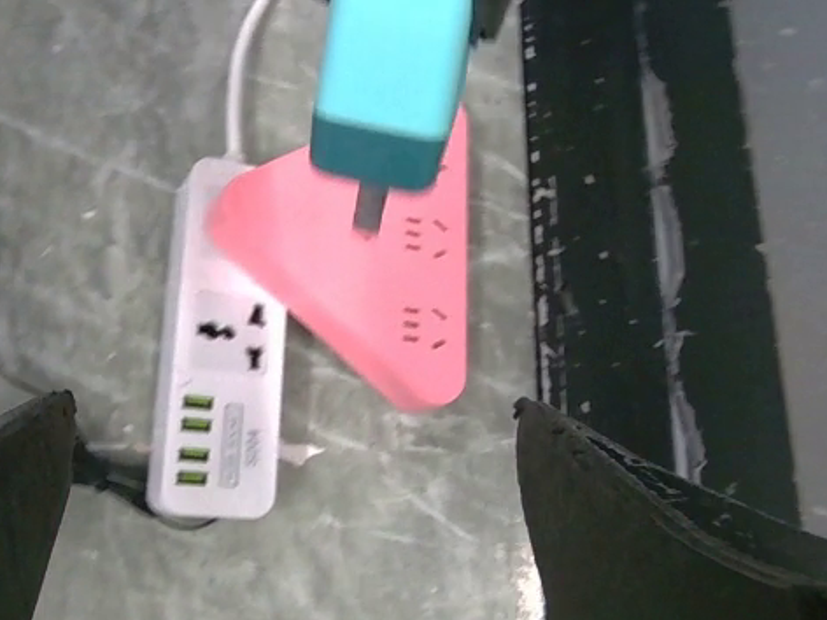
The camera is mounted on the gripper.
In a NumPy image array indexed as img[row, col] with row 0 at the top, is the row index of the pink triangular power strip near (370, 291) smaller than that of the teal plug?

No

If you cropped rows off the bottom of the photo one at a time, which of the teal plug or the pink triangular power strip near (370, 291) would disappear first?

The pink triangular power strip

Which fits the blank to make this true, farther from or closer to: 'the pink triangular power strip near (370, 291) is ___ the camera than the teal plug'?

Farther from

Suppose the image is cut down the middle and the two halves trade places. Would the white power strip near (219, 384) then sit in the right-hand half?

Yes

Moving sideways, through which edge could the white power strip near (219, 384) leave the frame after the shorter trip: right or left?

Left

